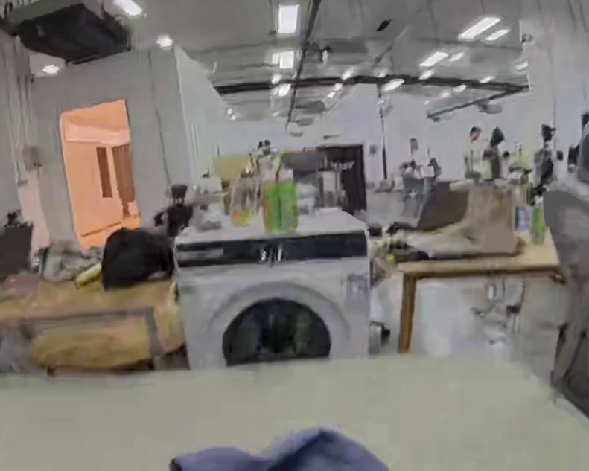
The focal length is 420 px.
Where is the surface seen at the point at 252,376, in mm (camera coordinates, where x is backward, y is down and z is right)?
(-957, 330, -93)

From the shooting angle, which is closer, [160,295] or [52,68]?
[160,295]

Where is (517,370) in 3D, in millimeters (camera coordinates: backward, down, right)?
(-919, 291, 554)

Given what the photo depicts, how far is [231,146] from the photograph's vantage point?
8026 mm

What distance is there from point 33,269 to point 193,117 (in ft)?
18.254

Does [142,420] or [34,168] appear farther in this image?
[34,168]

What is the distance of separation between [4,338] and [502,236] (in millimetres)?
1996

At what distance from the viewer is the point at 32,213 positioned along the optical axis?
545.0 centimetres

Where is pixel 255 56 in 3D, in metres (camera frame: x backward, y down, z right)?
(-7.938, -3.511, -0.609)

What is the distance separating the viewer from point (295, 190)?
1.253 meters

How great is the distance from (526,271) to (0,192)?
628.9 cm

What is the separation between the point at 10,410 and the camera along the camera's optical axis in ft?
2.459

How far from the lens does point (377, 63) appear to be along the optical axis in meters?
8.267

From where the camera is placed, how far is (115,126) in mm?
5886

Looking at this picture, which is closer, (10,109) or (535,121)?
(10,109)

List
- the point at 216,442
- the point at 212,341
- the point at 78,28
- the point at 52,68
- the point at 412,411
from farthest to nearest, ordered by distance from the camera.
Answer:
the point at 52,68 → the point at 78,28 → the point at 212,341 → the point at 412,411 → the point at 216,442

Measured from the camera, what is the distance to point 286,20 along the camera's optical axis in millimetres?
6479

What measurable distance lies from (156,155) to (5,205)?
2.356 metres

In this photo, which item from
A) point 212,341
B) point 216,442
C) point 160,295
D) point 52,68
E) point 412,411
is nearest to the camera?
point 216,442

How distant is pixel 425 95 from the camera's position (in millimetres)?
8085

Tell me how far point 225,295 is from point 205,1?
7843mm

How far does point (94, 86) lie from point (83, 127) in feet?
2.146

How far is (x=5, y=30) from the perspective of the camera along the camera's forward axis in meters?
4.421
